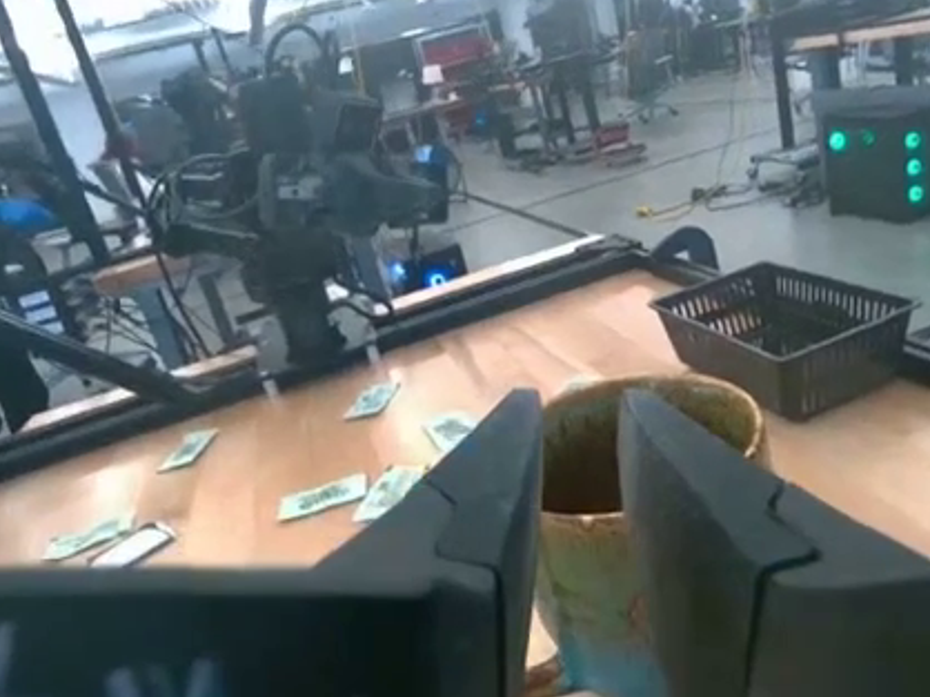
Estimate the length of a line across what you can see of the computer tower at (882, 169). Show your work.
Physical size ≈ 51.8 cm
Endpoints: (882, 110), (882, 219)
Size in the image = 219 − 110 = 109 px
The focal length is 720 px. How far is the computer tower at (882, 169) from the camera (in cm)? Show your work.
Distance = focal length × physical size / size in the image = 720 × 51.8 / 109 = 342.2 cm
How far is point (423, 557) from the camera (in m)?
0.06
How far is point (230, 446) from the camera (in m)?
0.63
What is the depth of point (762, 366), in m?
0.45
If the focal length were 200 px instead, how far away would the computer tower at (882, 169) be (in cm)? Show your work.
Distance = focal length × physical size / size in the image = 200 × 51.8 / 109 = 95.0 cm
